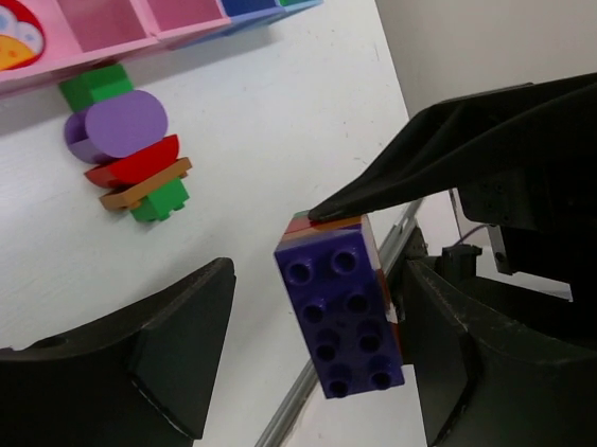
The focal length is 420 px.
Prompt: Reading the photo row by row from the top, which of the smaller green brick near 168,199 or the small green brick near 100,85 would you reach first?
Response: The small green brick.

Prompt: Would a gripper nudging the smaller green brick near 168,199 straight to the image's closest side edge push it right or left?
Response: Left.

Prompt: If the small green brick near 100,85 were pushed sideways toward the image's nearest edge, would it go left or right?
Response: Left.

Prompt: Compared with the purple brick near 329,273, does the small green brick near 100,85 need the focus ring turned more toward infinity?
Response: Yes.

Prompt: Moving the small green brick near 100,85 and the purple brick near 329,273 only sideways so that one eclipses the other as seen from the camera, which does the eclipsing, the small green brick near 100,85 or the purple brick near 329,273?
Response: The purple brick.

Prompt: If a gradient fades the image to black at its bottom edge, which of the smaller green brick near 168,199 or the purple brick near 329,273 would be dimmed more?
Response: The purple brick.

